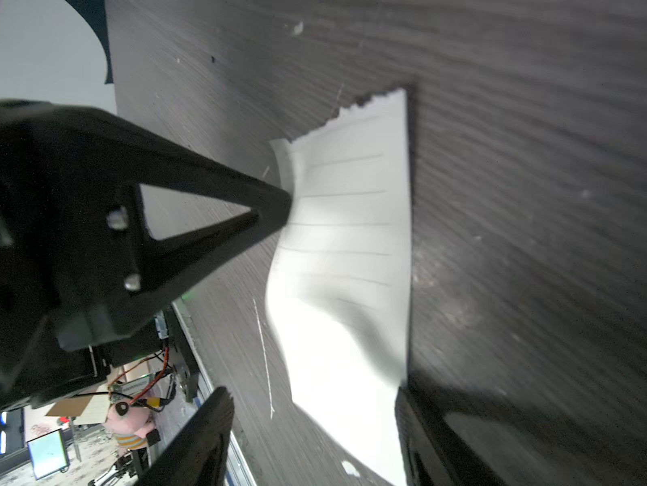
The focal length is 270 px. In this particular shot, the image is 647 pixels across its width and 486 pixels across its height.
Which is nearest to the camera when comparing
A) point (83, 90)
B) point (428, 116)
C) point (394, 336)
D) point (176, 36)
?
point (428, 116)

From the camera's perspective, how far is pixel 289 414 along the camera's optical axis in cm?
16.2

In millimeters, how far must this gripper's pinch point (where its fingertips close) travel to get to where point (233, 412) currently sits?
32

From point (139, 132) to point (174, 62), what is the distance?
164 millimetres

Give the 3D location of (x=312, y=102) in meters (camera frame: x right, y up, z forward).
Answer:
(-0.004, 0.050, 0.103)

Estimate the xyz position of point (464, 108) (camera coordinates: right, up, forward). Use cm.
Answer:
(3.4, 3.0, 6.6)

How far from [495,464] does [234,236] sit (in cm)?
10.9

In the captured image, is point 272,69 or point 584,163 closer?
point 584,163

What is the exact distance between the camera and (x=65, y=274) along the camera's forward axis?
3.12 inches

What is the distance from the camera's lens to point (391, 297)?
92 mm

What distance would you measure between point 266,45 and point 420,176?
0.298 feet

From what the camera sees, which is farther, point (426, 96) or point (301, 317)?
point (301, 317)

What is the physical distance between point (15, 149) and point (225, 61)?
0.366 feet

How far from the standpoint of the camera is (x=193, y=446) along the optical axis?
0.062 m

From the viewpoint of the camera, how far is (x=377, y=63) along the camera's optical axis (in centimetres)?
8.1

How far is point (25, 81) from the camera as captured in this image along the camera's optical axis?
0.371 metres

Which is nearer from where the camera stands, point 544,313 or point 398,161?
point 544,313

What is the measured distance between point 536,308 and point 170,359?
0.376 m

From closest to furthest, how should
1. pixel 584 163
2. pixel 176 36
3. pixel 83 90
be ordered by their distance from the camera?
pixel 584 163 < pixel 176 36 < pixel 83 90

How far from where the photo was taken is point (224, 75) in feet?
0.490

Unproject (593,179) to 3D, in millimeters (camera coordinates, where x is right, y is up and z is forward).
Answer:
(51, 11, 52)

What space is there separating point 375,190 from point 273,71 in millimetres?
71

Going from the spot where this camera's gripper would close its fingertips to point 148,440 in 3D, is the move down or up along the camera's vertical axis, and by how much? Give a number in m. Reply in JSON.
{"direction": "down", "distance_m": 0.375}

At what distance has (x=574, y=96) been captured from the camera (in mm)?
52

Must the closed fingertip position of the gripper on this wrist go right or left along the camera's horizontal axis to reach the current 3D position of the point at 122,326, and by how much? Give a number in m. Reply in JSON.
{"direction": "left", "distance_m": 0.069}

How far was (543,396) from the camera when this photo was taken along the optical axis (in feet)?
0.209

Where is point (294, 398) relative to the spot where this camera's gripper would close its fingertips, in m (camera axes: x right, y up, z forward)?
(-0.017, -0.031, 0.059)
